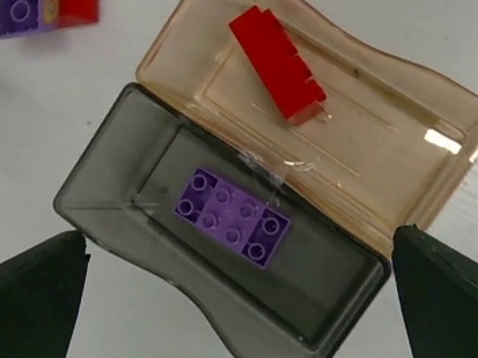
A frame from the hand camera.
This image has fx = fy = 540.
If the red lego @ (298, 96) rolls and bumps the purple brick @ (220, 208), does the purple brick @ (220, 208) get pushed left or right as the camera sees it? left
If a flashlight at the purple brick @ (220, 208) were aimed straight at the red lego @ (298, 96), which way across the photo would its beam point, left or right? right
